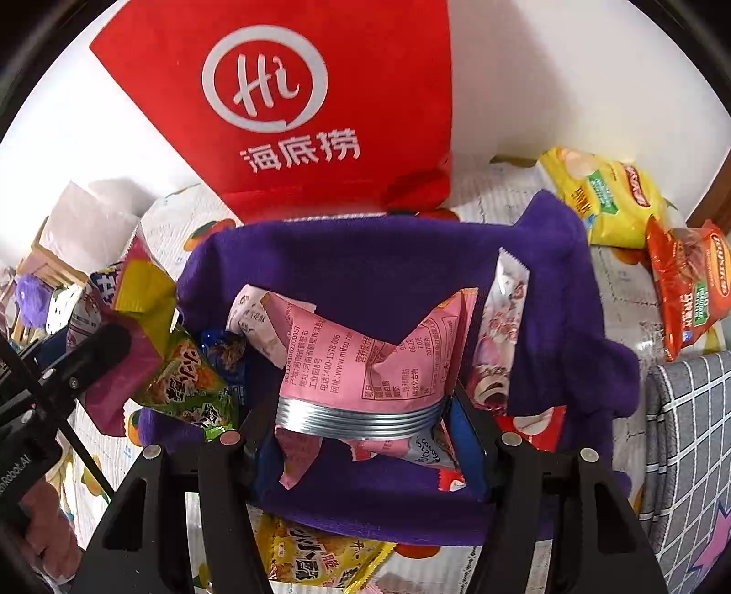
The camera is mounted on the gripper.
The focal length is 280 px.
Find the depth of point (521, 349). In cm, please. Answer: 17cm
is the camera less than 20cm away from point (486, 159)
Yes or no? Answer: No
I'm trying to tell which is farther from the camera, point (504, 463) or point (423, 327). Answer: Point (423, 327)
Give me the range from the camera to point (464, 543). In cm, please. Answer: 10cm
